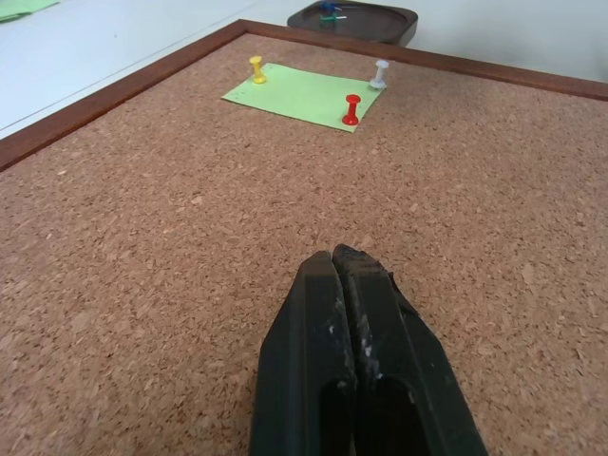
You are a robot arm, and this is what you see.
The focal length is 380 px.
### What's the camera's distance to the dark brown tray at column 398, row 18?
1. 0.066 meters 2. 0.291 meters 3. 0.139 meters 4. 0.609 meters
2. 0.291 meters

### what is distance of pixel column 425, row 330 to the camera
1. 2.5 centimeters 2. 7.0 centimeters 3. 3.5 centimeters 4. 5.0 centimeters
2. 7.0 centimeters

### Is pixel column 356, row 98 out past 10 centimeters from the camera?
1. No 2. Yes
2. Yes

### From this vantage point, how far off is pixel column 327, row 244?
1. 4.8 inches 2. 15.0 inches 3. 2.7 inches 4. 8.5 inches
1. 4.8 inches

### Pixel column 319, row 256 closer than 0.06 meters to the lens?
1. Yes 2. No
2. No

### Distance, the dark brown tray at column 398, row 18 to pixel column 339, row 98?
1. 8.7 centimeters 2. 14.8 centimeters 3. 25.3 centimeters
2. 14.8 centimeters

